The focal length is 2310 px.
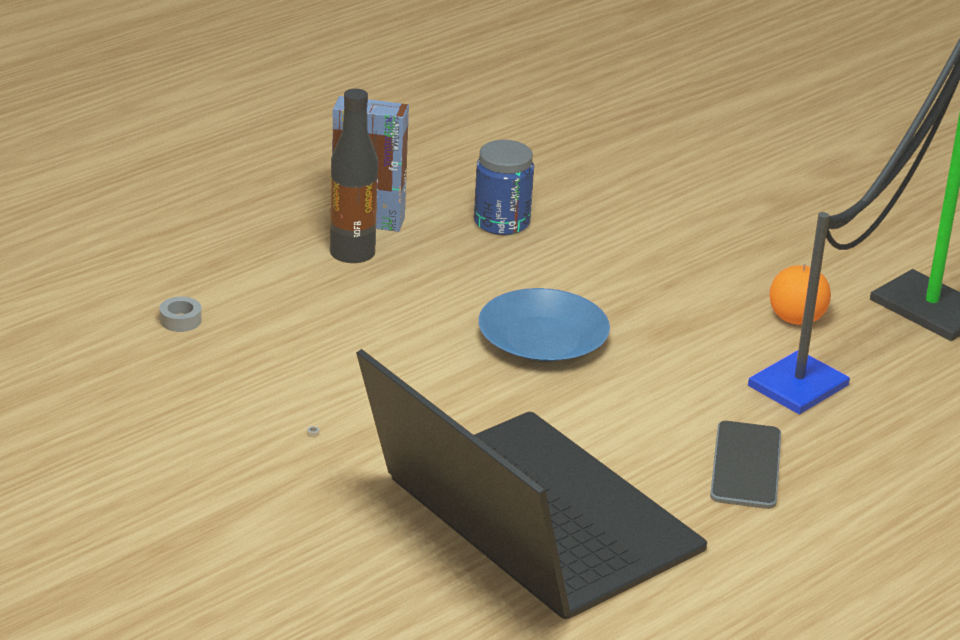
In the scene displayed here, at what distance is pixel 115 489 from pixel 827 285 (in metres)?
0.934

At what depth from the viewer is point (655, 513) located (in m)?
2.564

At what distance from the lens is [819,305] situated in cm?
289.2

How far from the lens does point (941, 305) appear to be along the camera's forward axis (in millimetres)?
2956

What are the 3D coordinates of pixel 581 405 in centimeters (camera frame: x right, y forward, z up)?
(12.1, 275.5, -10.2)

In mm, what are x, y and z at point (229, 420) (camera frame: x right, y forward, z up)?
(-292, 2694, -117)

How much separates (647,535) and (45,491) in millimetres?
667

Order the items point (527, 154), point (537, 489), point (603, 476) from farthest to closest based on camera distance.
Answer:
1. point (527, 154)
2. point (603, 476)
3. point (537, 489)

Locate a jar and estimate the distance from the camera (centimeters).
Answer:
[504,187], 303.4 centimeters

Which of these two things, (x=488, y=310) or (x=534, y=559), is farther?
(x=488, y=310)

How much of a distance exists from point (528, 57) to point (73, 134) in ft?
2.349

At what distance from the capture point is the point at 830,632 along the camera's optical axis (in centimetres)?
242.6

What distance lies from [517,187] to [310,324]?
355 mm

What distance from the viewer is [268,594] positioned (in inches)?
95.82

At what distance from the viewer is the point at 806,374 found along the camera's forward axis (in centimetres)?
280.7

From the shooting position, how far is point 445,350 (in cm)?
284.0

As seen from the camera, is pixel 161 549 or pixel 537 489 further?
pixel 161 549

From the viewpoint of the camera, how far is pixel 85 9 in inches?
141.65

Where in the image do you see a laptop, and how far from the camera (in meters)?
(514,509), 2.363 meters
